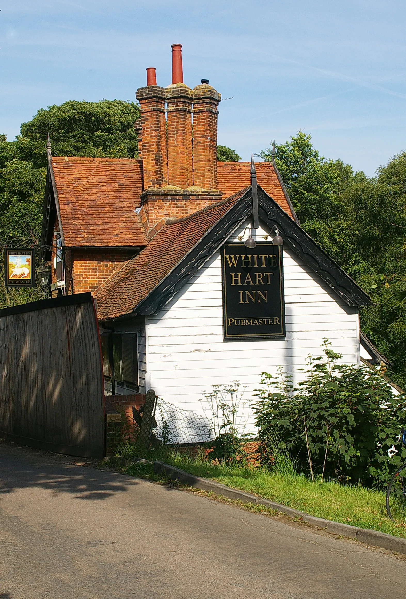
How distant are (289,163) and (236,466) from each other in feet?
105

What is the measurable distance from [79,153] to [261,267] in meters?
30.6

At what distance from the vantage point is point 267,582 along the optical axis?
5477mm

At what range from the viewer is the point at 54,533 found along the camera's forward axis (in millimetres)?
6953

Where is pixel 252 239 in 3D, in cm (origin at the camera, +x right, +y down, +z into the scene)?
(106, -128, 1453)

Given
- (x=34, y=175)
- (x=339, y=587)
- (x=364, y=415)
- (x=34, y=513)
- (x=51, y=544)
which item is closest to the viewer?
(x=339, y=587)

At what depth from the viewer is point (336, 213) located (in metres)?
41.0

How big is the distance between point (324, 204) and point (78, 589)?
36.9m

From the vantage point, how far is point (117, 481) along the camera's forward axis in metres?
10.0

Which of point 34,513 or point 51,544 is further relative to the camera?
point 34,513

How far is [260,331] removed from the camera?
48.0 ft

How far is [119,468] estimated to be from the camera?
11195 millimetres

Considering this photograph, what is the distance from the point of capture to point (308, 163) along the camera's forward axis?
134 ft

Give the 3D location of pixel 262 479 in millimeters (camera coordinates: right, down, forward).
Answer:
(827, 2525, 9523)

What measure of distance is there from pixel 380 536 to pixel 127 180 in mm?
16711

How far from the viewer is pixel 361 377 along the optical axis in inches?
442

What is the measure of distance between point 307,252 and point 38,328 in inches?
237

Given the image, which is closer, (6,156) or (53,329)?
(53,329)

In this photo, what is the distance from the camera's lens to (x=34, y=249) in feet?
67.7

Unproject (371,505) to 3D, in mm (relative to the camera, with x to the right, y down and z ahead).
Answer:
(1996, 2441, 8047)

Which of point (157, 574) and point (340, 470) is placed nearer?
point (157, 574)

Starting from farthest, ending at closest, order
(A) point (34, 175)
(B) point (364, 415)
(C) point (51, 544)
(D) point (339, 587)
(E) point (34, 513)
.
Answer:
1. (A) point (34, 175)
2. (B) point (364, 415)
3. (E) point (34, 513)
4. (C) point (51, 544)
5. (D) point (339, 587)

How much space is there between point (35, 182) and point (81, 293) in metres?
27.5
